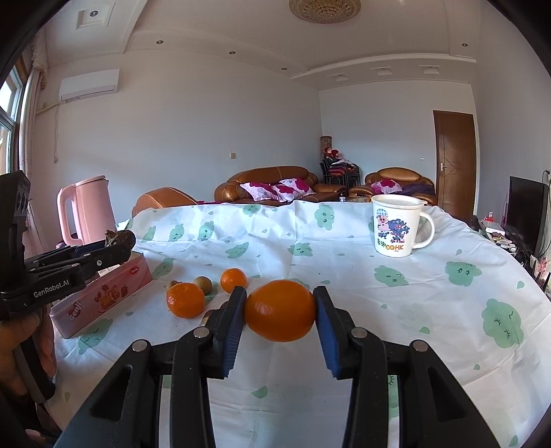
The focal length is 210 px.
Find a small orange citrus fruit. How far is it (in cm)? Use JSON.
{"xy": [232, 277], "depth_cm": 26.1}
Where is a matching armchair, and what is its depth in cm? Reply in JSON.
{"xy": [404, 176], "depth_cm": 317.8}
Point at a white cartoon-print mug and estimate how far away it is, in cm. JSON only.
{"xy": [396, 213], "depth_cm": 30.2}
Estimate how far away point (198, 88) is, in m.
2.31
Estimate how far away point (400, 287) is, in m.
0.24
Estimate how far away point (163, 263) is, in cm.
36.0
